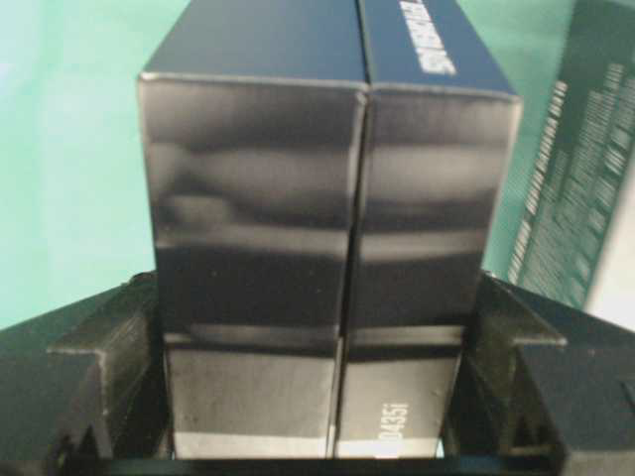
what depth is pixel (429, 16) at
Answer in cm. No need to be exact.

12 centimetres

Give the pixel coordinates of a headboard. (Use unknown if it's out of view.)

unknown

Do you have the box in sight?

yes

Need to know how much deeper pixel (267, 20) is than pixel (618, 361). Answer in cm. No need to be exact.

2 centimetres

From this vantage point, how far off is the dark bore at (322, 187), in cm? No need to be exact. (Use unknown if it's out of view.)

unknown

